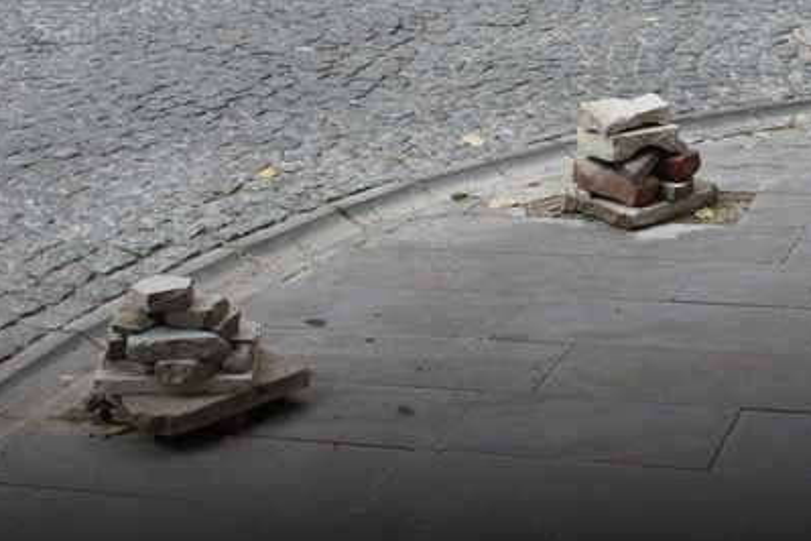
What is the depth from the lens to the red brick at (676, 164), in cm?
861.7
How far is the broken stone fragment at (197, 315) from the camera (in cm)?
641.4
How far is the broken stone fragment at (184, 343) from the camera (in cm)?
631.6
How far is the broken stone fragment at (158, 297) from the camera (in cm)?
639.5
